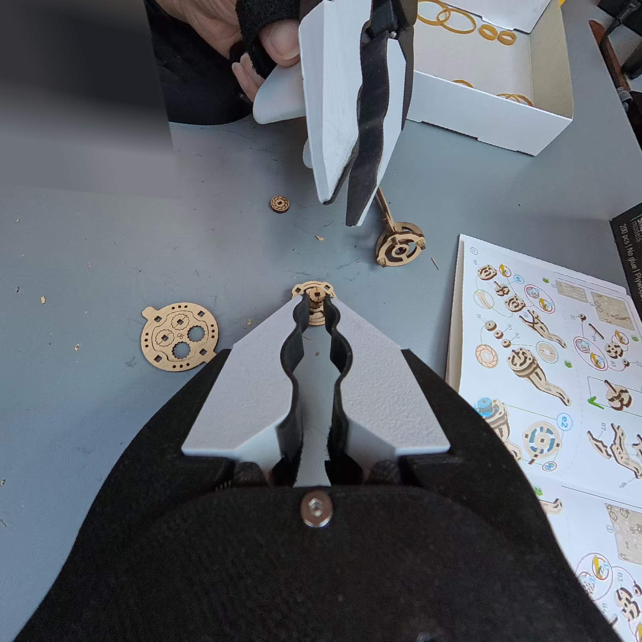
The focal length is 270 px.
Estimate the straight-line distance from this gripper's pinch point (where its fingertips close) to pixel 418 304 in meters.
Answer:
0.076

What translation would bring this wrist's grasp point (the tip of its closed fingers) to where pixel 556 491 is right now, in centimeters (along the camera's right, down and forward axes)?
(14.0, 11.3, 0.5)

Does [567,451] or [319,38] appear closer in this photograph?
[319,38]

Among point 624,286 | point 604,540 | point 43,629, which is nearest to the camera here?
point 43,629

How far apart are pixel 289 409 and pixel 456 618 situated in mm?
48

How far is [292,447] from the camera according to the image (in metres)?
0.077

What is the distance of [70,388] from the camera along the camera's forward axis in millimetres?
142

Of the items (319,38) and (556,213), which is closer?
(319,38)

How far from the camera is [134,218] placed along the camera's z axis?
0.174 metres

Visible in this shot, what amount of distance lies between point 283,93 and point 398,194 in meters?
0.117

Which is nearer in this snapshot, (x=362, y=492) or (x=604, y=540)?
(x=362, y=492)

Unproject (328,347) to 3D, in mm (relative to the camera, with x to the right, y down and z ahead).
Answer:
(5, 17, 169)

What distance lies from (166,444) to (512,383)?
0.179 m

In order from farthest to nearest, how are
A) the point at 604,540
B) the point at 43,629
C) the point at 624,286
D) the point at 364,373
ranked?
the point at 624,286
the point at 604,540
the point at 364,373
the point at 43,629

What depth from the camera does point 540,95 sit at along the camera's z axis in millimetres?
257

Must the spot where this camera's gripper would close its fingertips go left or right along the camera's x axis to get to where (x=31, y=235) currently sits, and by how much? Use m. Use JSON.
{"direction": "left", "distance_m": 0.172}

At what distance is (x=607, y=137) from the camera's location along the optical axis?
0.880 feet

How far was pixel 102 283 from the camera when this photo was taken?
16.0 cm

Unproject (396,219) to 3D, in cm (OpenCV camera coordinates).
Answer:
(5.7, -7.7, 20.4)

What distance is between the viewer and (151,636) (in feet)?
0.122

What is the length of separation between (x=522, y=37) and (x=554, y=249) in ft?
0.869

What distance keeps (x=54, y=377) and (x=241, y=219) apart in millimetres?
138

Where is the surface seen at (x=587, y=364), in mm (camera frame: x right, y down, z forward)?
(172, 28, 174)

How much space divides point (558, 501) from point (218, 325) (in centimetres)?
22.4

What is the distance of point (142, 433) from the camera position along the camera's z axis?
0.068 metres

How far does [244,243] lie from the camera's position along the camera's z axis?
0.181 meters

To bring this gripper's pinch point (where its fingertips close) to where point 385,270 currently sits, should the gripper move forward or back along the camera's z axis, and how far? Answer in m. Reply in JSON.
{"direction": "forward", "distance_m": 0.037}
